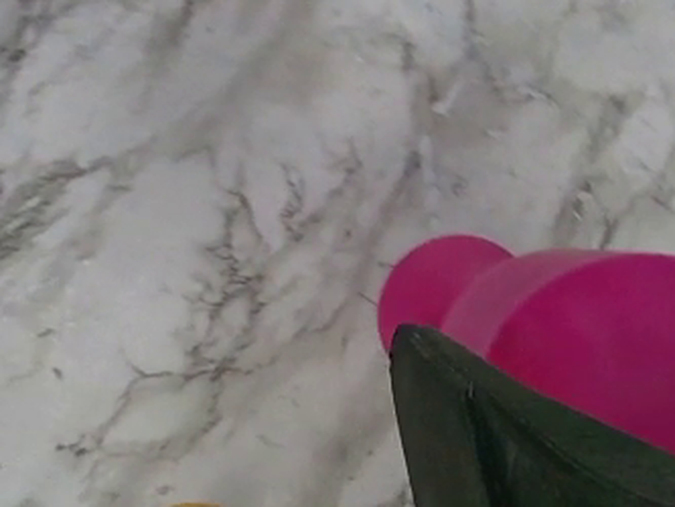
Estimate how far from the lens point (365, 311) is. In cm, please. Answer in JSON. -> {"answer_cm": 37.6}
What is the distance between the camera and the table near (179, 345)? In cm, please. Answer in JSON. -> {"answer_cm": 36.6}
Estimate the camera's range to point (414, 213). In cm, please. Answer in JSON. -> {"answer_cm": 37.5}
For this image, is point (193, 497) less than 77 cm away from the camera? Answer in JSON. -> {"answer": true}
